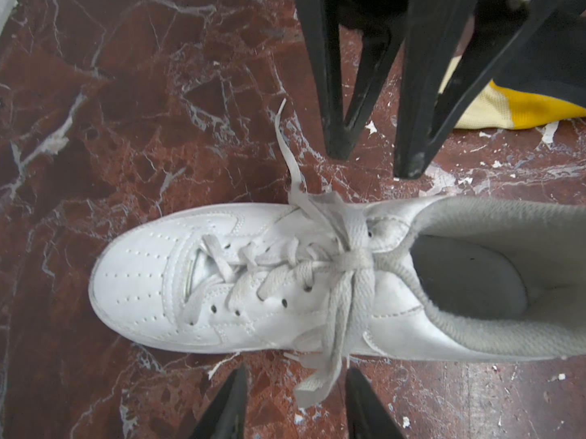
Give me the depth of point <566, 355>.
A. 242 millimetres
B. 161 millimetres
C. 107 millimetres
C.
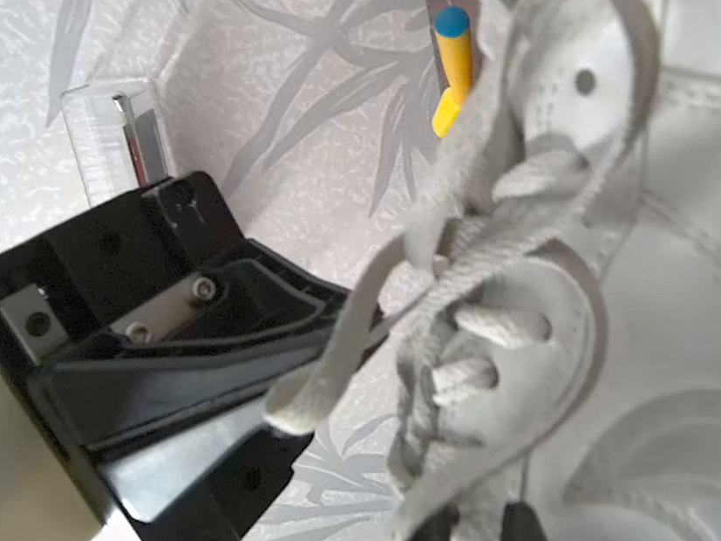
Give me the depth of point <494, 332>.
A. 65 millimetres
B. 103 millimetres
B.
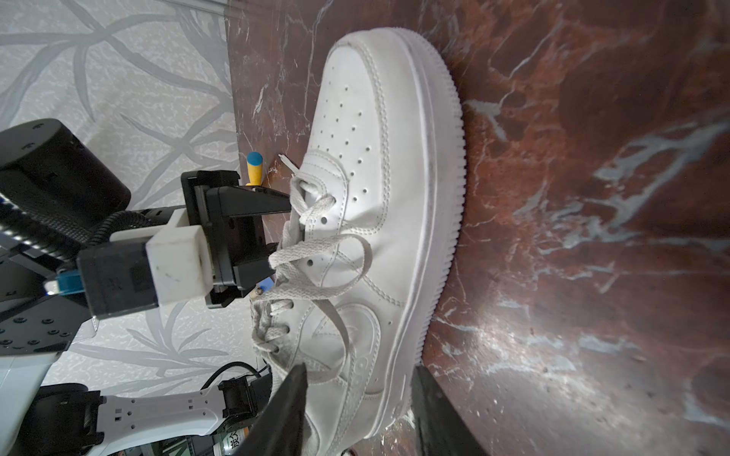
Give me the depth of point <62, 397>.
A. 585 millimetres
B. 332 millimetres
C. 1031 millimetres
B.
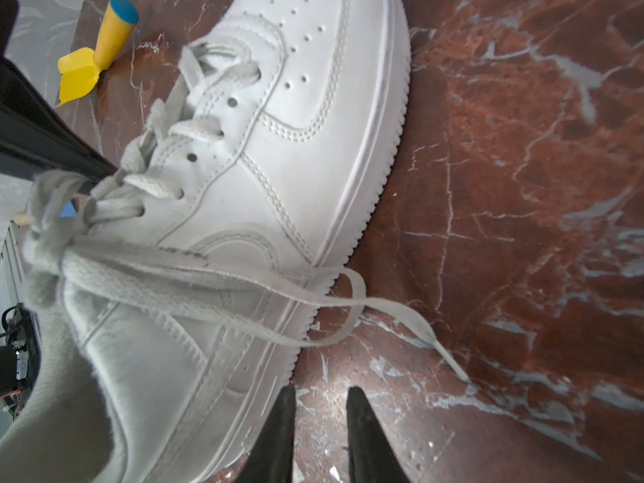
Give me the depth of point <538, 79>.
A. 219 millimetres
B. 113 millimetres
B.
